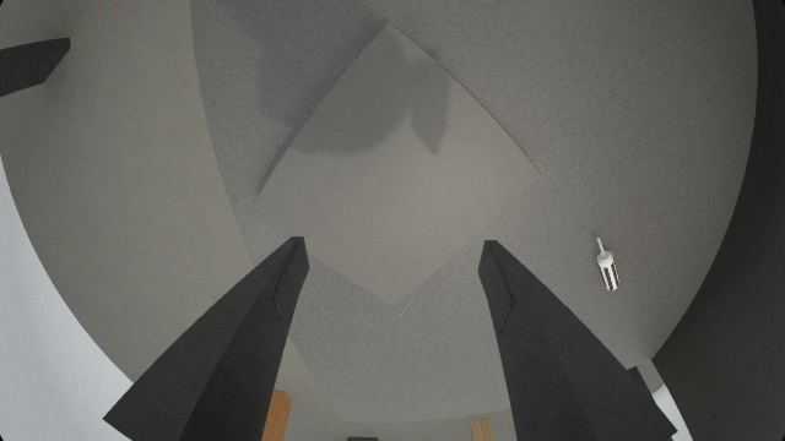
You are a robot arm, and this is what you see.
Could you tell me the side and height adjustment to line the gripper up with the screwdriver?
24.0 centimeters to the right; 9.8 centimeters down.

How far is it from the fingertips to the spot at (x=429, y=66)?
12.1 centimeters.

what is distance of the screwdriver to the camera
24.5 centimeters.

